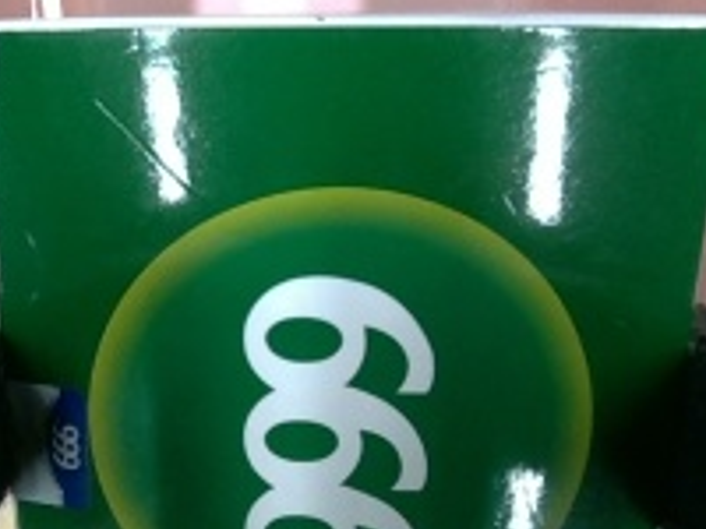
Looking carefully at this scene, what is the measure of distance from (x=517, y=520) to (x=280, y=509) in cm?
2.6

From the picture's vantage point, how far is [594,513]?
8.7 cm

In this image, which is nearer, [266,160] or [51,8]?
[266,160]

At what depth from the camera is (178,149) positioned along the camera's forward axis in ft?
0.244

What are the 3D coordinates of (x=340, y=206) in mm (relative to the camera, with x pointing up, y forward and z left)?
(6, 76, 2)

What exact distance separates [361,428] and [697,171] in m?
0.042

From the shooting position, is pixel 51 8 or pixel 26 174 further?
pixel 51 8

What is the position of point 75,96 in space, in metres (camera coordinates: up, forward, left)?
(0.016, 0.072, 0.027)

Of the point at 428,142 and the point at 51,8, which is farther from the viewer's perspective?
the point at 51,8

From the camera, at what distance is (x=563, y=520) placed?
0.283ft

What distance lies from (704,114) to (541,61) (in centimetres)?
1.6

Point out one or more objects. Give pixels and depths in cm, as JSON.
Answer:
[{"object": "green box", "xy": [351, 372], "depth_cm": 8.0}]

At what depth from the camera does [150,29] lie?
7.1 cm

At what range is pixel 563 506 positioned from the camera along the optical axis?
8.6 cm

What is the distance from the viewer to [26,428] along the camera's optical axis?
0.081m

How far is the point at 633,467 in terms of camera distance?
0.283 ft

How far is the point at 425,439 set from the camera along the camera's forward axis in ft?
0.270

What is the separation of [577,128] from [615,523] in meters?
0.043
